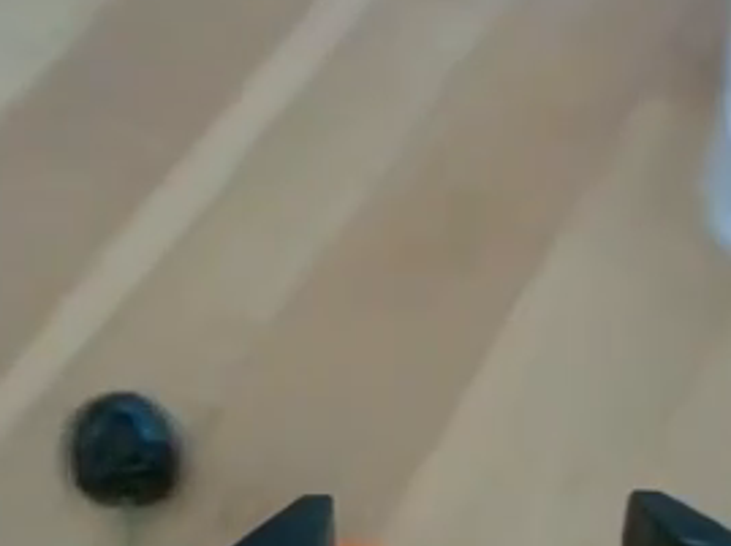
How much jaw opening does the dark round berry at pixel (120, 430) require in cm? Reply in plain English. For the dark round berry at pixel (120, 430), the width is 2.2 cm.
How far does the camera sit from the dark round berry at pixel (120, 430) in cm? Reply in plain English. As far as I can tell, the dark round berry at pixel (120, 430) is 17.6 cm from the camera.
